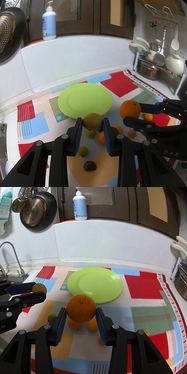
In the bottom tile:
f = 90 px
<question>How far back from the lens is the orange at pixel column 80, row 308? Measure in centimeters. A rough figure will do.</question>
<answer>It's 10 cm away.</answer>
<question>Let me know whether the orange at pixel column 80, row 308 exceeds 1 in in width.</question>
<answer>Yep</answer>
